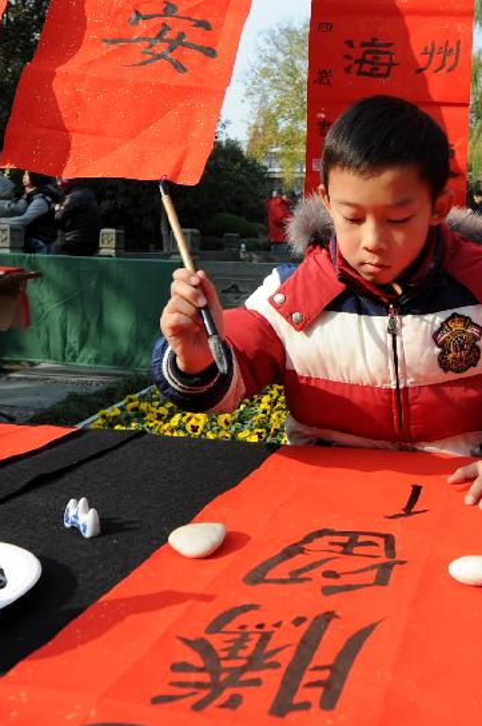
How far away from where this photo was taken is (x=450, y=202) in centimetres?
150

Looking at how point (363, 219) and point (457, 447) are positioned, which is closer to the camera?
point (363, 219)

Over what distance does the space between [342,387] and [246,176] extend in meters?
23.8

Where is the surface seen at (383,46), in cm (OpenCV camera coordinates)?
(52, -115, 285)

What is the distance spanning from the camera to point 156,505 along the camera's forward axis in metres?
1.31

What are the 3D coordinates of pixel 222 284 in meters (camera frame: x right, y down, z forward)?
(-0.17, -0.73, 7.56)

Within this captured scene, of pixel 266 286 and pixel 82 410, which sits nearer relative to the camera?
pixel 266 286

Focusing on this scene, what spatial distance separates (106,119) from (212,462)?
1.54m

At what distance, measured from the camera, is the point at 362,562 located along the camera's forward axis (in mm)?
1078

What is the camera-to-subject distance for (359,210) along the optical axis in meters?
1.34

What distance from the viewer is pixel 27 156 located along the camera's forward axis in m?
2.65

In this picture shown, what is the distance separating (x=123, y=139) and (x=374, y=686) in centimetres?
216

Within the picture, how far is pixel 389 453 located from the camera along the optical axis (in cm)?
157

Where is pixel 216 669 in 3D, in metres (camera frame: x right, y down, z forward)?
(-0.02, 0.30, 0.84)

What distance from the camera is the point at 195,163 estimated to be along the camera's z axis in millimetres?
2552

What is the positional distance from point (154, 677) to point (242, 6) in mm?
2333

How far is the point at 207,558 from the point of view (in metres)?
1.11

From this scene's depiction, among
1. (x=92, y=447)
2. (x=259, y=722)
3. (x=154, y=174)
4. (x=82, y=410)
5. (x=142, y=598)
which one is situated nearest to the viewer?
(x=259, y=722)

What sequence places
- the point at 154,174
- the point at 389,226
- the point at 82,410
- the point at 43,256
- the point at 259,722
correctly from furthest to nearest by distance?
1. the point at 43,256
2. the point at 82,410
3. the point at 154,174
4. the point at 389,226
5. the point at 259,722

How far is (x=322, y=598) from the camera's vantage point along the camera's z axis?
3.22 feet

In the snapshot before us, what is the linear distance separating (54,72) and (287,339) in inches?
63.6

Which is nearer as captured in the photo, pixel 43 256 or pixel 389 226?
pixel 389 226

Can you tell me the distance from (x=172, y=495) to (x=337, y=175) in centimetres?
60
